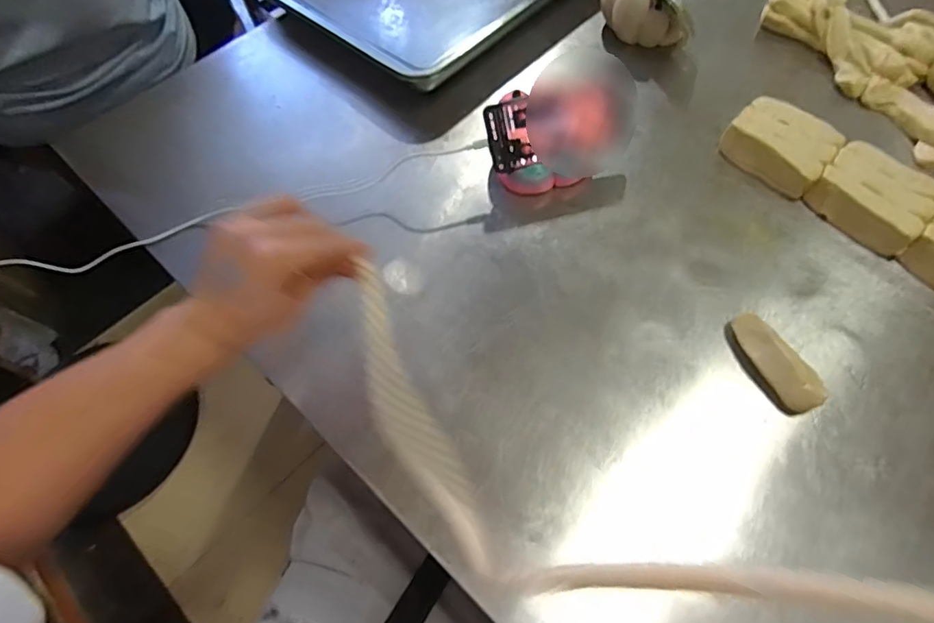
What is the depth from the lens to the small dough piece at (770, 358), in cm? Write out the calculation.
Opposite edges: (730, 320), (817, 408)
Actual size parallel to the image plane: about 11.9 cm
Apparent size = sqrt((817 - 730)^2 + (408 - 320)^2) = 124 px
Focal length: about 530 px
Depth = focal length * actual size / apparent size = 530 * 11.9 / 124 = 50.9 cm
